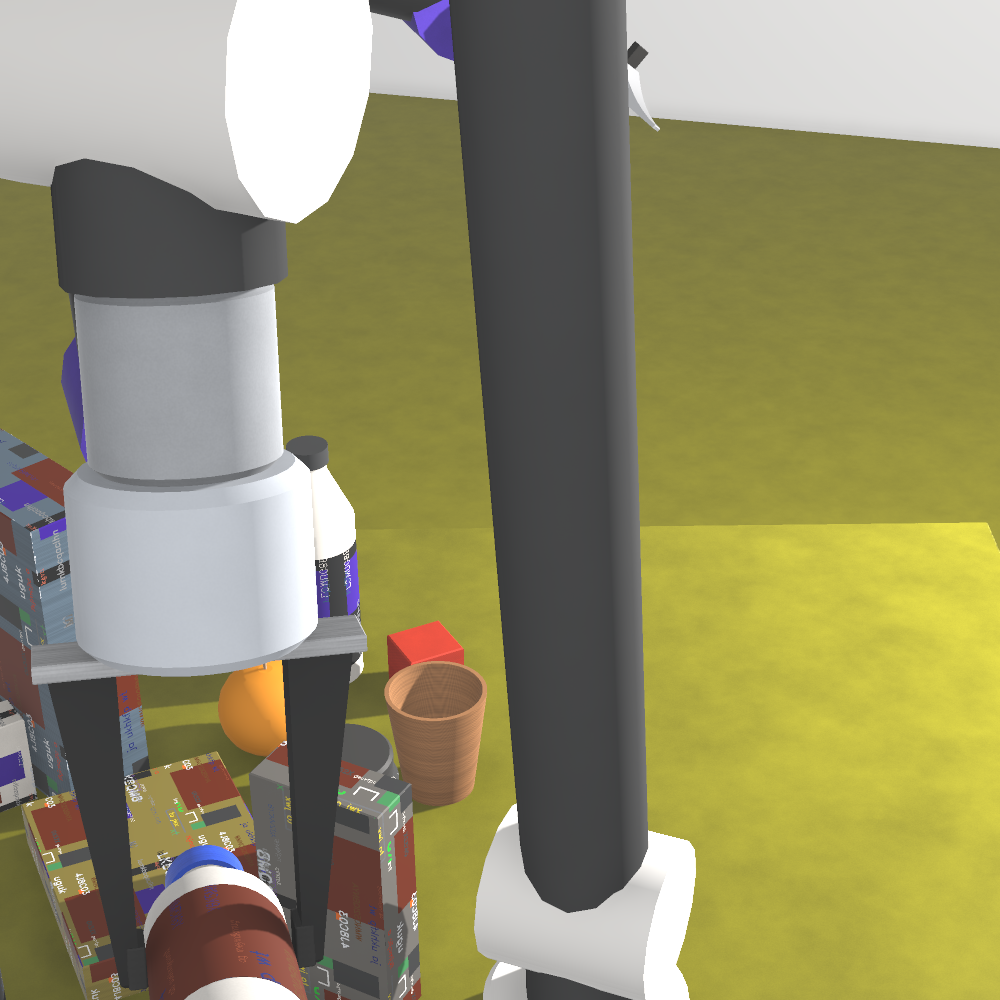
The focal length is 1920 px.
the bottle located at (218, 934) distance from viewpoint (millimetres):
632
depth to the box located at (358, 884) (millimetres):
1092
nearer item, the cup located at (437, 742) vs the point at (284, 284):
cup located at (437, 742)
